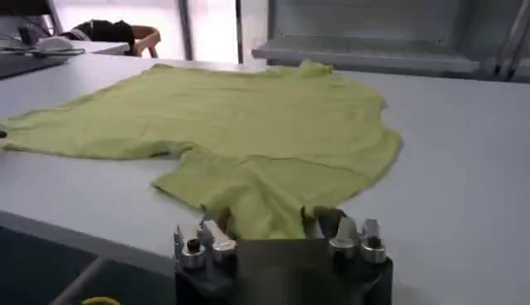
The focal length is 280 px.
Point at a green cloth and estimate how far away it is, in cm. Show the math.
Position in the image: (278, 137)
Edge pixels: (55, 154), (398, 148)
Apparent size = √((398 − 55)² + (154 − 148)²) = 343 px
Real size ≈ 40.5 cm
Distance = focal length × real size ÷ apparent size = 280 × 40.5 ÷ 343 = 33.1 cm
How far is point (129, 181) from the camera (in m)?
0.274
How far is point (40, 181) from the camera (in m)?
0.273
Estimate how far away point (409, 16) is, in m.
1.308
